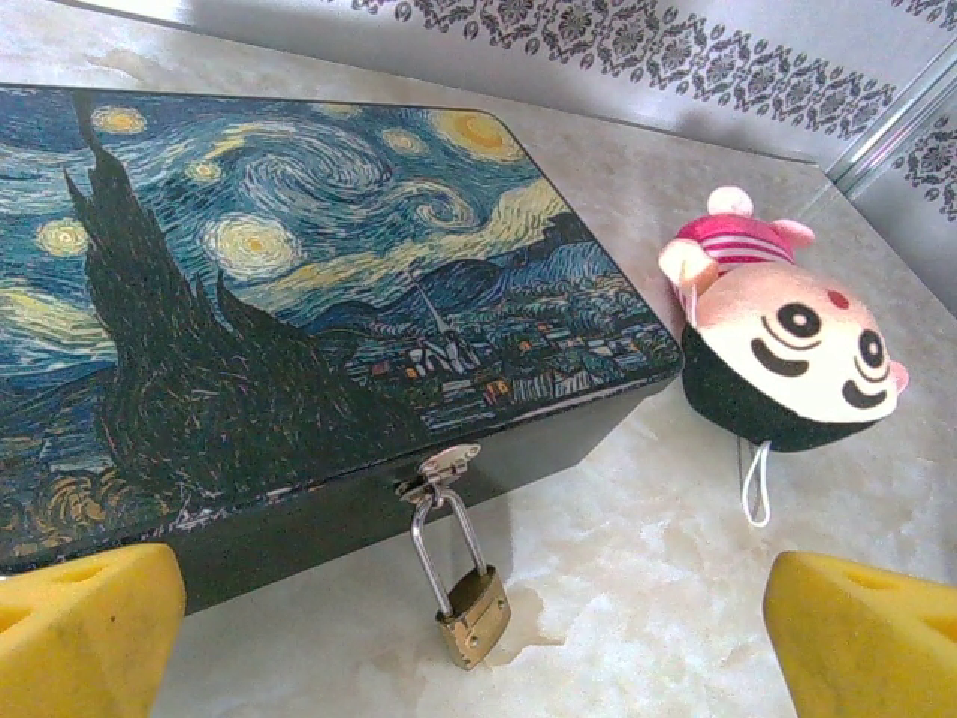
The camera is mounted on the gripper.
the painted box seen at [301, 299] sideways distance from gripper (millimetres; count right as positive) = -56
end effector line-up move for the padlock seen at [474, 614] (millimetres; use signs: + is right and up) = (1, -103)
gap fingertips the clasp seen at [437, 471] (millimetres) = 93
